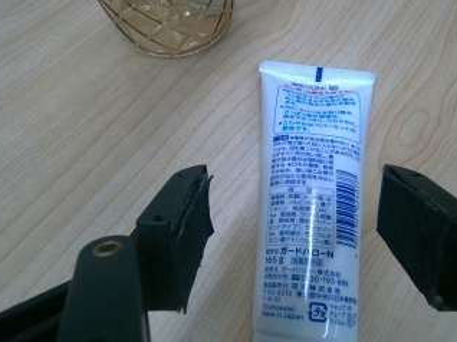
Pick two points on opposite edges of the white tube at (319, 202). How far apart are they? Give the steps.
Physical size: about 4.2 cm
Edge pixels: (260, 201), (361, 204)
Apparent size = sqrt((361 - 260)^2 + (204 - 201)^2) = 101 px
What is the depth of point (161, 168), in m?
0.160
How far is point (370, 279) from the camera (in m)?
0.145
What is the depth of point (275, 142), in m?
0.141
